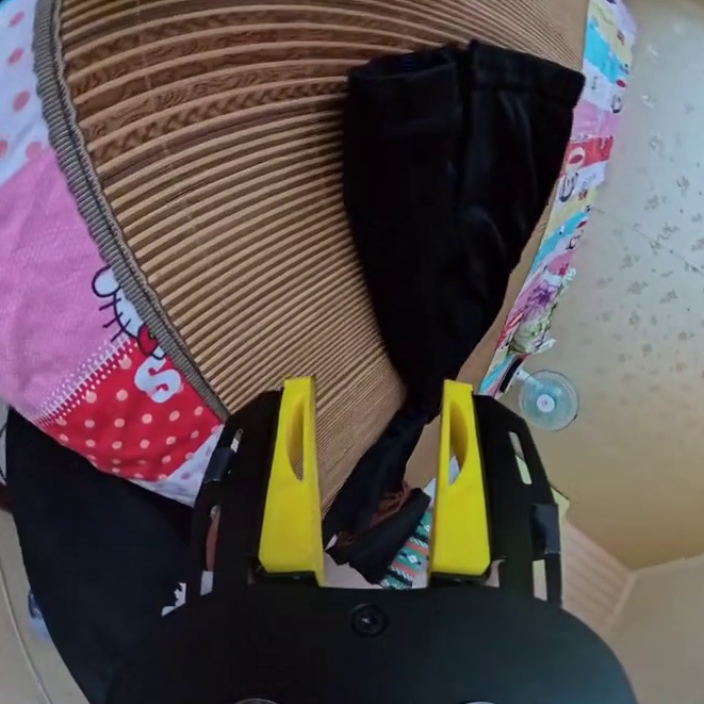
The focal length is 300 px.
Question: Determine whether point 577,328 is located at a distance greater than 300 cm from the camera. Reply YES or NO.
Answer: NO

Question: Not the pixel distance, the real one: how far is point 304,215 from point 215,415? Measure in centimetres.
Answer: 16.3

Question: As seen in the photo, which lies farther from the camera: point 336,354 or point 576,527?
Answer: point 576,527

